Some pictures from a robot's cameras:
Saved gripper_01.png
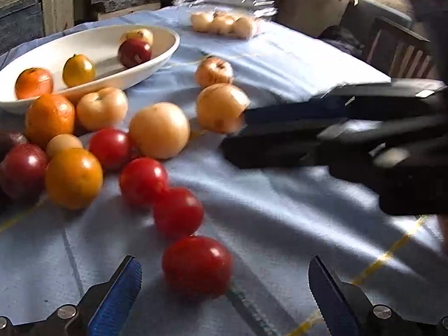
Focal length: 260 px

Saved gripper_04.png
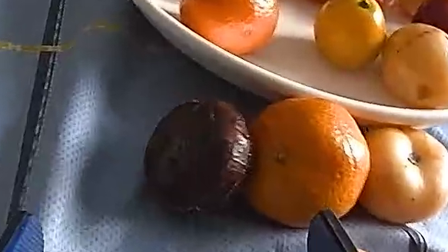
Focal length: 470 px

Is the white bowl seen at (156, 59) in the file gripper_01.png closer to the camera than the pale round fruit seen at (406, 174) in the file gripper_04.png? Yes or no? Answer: No
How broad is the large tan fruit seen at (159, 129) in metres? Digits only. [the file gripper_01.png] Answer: 0.043
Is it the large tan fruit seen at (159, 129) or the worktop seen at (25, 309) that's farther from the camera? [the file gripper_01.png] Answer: large tan fruit
